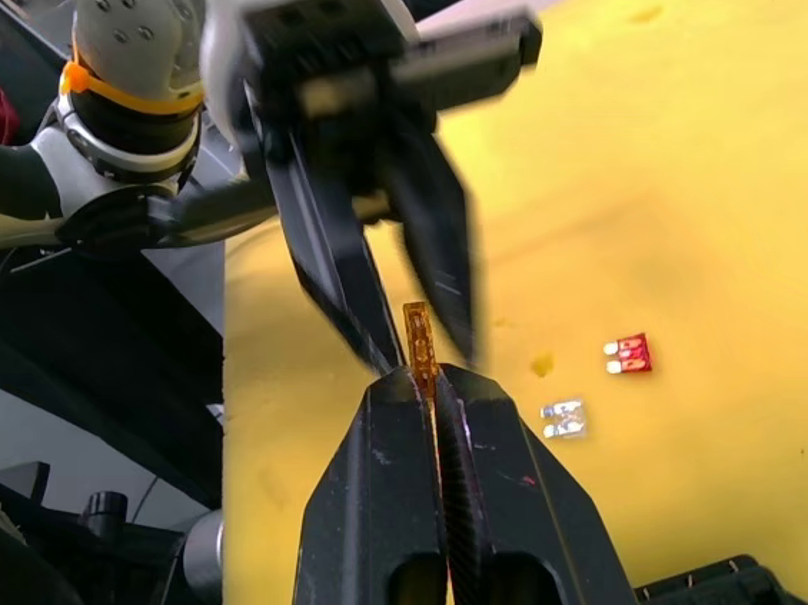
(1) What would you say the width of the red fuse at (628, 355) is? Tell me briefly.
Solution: In reality, the red fuse at (628, 355) is 0.02 m wide.
